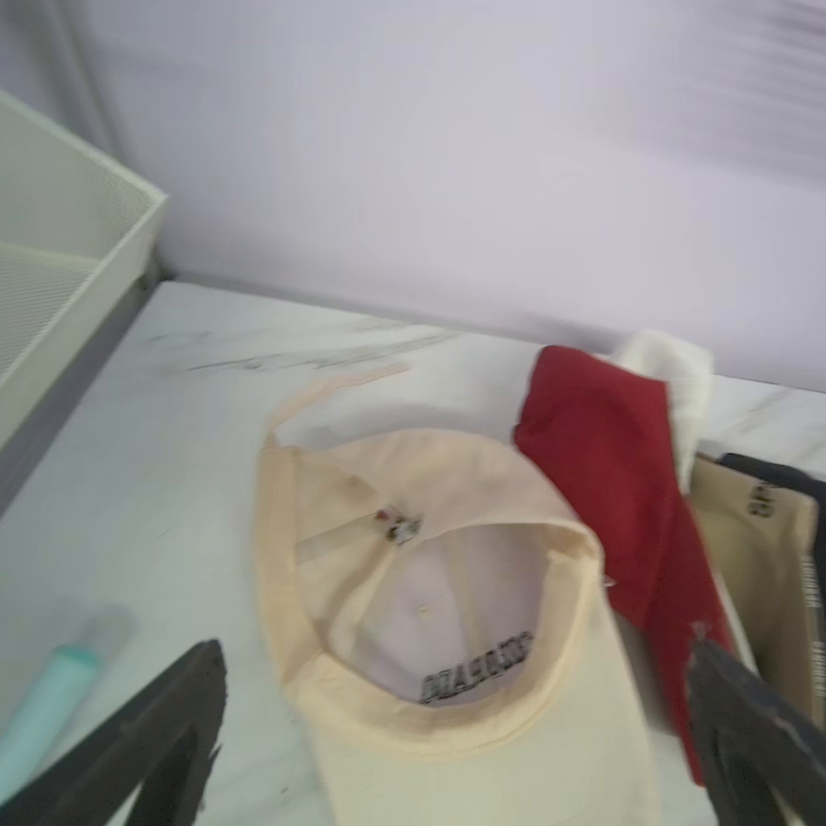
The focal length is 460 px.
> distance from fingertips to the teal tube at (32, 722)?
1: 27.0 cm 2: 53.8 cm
1
